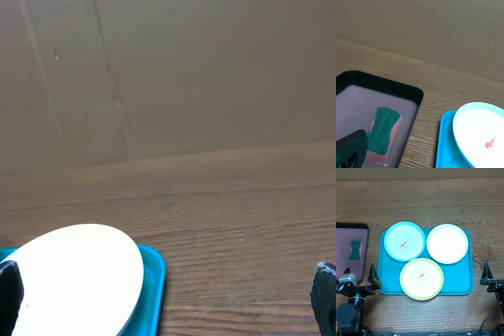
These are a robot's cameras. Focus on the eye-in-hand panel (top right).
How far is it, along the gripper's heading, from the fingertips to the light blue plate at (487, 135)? 6.9 in
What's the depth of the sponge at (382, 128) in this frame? 9.9 in
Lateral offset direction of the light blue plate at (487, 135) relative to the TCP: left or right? Right
